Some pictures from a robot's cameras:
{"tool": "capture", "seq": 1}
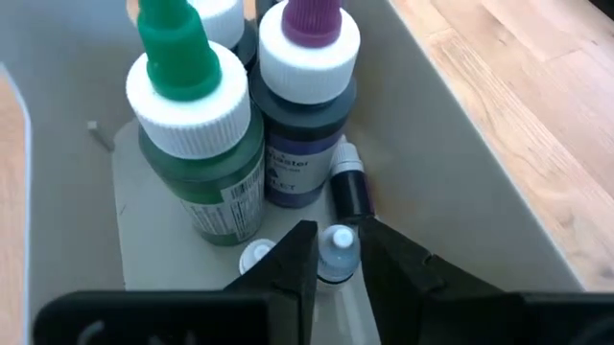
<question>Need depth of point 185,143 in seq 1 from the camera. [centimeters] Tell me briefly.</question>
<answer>Close to 7.5 cm.</answer>
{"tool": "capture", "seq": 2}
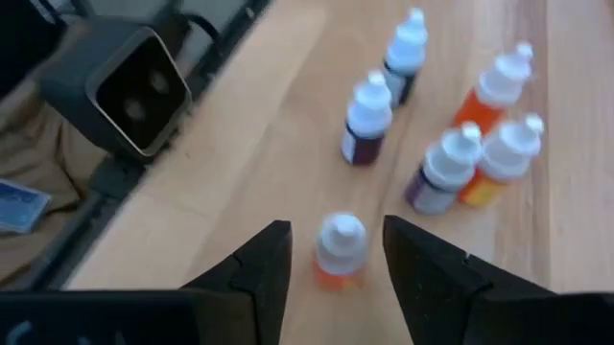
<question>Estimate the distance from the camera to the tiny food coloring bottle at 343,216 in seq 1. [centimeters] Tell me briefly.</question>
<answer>15.2 cm or so.</answer>
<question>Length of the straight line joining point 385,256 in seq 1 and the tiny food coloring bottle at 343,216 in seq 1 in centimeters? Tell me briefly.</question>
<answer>About 7.3 cm apart.</answer>
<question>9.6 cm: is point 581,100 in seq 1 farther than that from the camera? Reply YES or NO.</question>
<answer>YES.</answer>
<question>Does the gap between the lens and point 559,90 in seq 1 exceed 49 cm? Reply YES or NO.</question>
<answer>NO.</answer>
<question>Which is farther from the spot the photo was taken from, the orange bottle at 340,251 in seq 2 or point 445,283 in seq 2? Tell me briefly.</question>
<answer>My answer is the orange bottle at 340,251 in seq 2.</answer>
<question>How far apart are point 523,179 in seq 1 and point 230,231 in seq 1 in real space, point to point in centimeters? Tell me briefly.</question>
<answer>Just about 17.9 cm.</answer>
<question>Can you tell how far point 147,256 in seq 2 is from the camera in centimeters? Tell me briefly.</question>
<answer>Roughly 13.1 cm from the viewpoint.</answer>
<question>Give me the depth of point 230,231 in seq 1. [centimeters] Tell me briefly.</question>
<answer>The camera is 13.2 cm from point 230,231 in seq 1.</answer>
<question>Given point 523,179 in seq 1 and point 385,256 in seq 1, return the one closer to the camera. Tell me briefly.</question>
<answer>That would be point 385,256 in seq 1.</answer>
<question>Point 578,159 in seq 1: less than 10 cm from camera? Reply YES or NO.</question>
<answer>NO.</answer>
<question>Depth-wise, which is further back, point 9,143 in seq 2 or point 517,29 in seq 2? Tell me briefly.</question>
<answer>Point 9,143 in seq 2 is the farther one.</answer>
